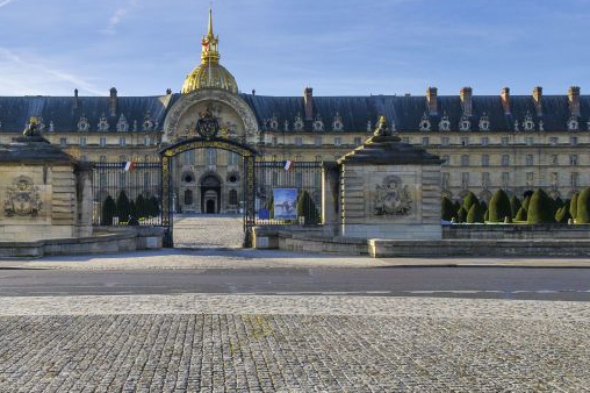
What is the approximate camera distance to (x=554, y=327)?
10.4 m

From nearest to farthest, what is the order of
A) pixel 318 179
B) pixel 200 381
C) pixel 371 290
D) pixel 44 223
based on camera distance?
pixel 200 381 < pixel 371 290 < pixel 44 223 < pixel 318 179

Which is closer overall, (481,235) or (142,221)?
(481,235)

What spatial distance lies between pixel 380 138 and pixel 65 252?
9.52 m

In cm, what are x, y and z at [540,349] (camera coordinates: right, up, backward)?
(237, -148, -891)

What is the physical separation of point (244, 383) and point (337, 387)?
29.3 inches

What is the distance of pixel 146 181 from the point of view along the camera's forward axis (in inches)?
2586

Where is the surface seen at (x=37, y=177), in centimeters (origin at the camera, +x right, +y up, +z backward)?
(-719, 51, -2372)

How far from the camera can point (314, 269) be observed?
18797 millimetres

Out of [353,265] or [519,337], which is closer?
[519,337]

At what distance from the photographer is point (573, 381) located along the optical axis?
7.49 meters

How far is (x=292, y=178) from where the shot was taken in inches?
3059

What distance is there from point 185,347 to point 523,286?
8.32 meters

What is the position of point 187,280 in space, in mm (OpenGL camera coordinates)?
(-1977, -1546, -15952)

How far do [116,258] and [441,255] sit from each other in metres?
8.03

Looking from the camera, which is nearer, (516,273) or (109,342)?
(109,342)

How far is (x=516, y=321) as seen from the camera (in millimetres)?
10811

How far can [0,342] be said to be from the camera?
28.5 feet

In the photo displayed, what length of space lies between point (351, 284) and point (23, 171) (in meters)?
12.0

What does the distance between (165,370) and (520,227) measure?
2486 centimetres

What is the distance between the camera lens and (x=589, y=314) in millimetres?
11593

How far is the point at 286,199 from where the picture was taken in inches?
1581

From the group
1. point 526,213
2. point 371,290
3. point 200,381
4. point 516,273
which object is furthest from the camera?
point 526,213
